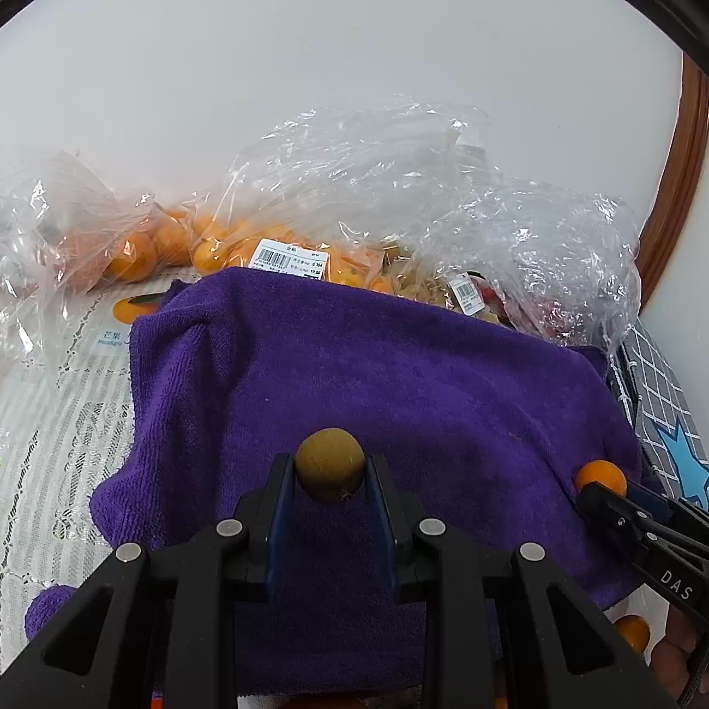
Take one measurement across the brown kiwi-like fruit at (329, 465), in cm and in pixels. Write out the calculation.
Physical size ≈ 2.7 cm
Edge pixels: (314, 433), (346, 498)
Size in pixels = sqrt((346 - 314)^2 + (498 - 433)^2) = 72 px
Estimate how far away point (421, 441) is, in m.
0.18
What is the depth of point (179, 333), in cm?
14.7
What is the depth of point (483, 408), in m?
0.21
